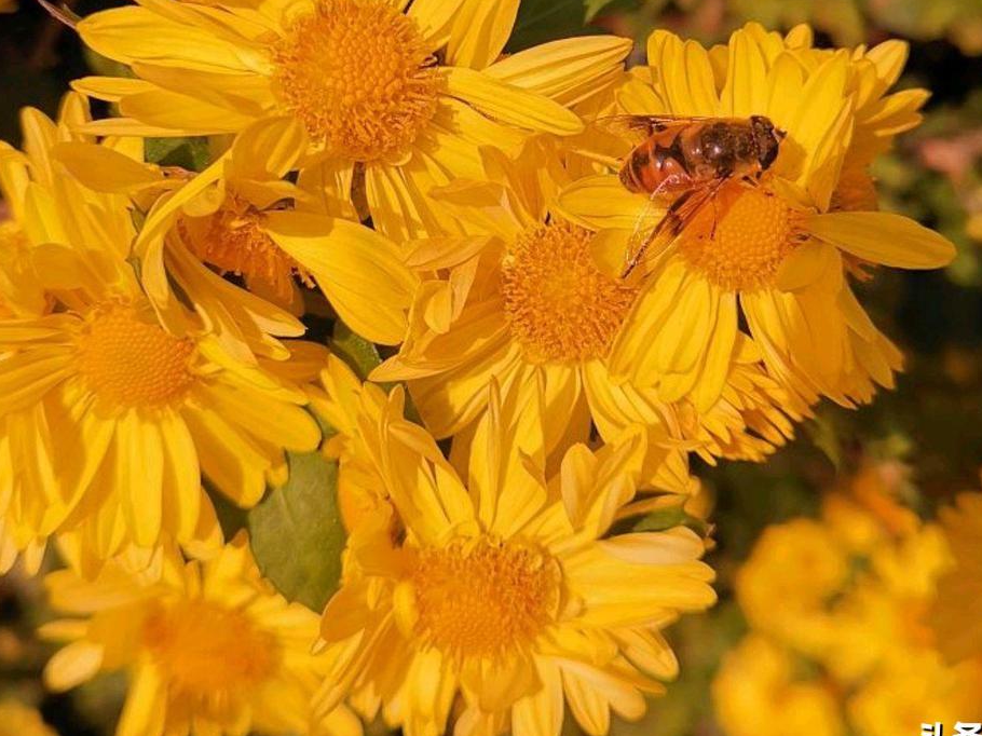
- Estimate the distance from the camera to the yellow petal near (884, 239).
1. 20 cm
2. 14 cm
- 2.
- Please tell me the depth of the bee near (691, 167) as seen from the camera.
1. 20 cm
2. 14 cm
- 2.
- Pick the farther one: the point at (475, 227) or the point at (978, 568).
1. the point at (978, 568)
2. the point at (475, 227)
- 1.
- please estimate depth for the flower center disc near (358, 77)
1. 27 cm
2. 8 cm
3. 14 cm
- 3.
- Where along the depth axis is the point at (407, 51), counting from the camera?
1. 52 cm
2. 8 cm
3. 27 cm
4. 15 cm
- 4.
